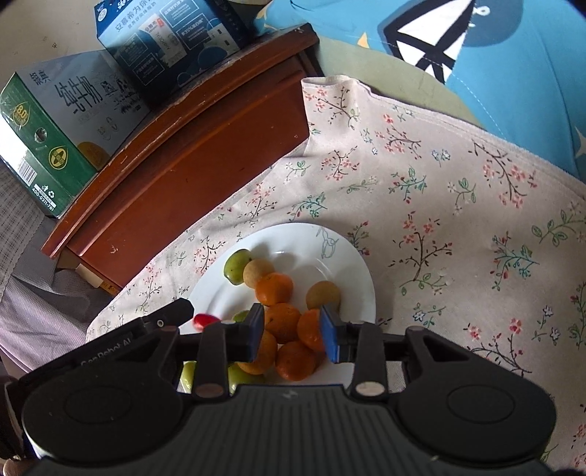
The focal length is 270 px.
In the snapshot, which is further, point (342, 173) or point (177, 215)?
point (177, 215)

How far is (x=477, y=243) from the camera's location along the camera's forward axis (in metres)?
0.184

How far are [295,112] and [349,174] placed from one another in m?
0.115

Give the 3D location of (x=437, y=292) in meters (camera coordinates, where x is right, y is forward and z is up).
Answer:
(0.111, 0.181, -0.035)

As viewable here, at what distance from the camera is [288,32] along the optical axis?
0.246 meters

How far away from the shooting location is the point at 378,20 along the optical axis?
0.481ft

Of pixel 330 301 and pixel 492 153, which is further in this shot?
pixel 330 301

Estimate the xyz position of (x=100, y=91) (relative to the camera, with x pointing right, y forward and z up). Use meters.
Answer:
(-0.317, 0.320, 0.260)

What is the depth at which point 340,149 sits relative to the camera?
33.3 centimetres

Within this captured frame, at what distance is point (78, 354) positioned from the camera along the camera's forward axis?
0.112 meters

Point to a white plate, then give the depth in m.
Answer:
[351,256], 0.224 m

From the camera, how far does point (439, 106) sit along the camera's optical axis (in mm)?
161

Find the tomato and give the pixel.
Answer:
(205, 320)

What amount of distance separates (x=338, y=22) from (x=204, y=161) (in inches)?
9.25

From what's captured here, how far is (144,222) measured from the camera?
0.351m

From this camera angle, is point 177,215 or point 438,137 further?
point 177,215

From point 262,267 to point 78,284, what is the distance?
0.521 meters

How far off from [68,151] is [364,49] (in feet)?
1.140

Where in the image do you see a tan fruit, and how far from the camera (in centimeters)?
[322,294], 20.3 centimeters

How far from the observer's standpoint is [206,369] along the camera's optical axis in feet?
0.213
